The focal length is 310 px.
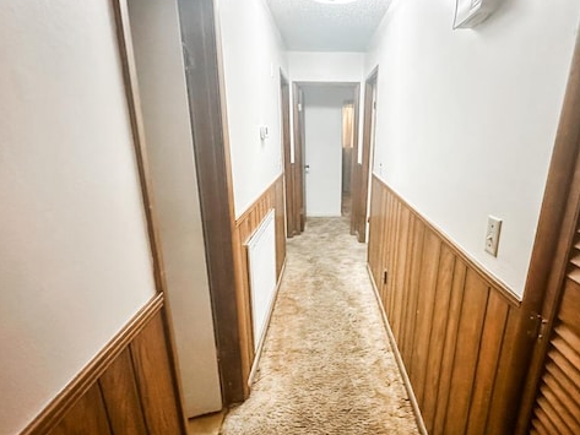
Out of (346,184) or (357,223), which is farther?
(346,184)

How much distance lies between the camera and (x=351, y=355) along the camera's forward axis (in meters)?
2.03

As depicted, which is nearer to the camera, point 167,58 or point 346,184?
point 167,58

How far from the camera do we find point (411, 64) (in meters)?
1.74

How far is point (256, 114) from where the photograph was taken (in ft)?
6.87

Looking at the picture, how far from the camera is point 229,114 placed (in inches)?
58.9

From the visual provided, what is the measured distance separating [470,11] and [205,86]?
0.99 meters

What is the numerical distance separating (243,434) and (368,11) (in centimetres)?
300

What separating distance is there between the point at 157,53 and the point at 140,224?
0.83 m

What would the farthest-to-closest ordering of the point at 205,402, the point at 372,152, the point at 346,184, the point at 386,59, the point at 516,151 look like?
the point at 346,184
the point at 372,152
the point at 386,59
the point at 205,402
the point at 516,151

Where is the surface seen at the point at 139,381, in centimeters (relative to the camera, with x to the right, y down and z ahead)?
(-35, 39, 79)

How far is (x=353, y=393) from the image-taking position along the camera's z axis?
1.73m

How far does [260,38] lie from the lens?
225 centimetres

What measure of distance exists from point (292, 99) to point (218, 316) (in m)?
3.06

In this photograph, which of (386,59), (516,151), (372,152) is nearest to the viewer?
(516,151)

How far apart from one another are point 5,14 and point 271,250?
2.02 m

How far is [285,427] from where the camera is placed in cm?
158

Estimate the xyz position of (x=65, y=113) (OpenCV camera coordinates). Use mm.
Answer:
(-372, -175, 583)

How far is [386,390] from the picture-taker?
1.73 m

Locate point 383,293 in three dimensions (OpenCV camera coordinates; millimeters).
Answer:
(772, 622, 2440)

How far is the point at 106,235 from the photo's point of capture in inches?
26.6

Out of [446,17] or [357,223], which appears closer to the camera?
[446,17]

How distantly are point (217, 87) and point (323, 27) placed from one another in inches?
84.1
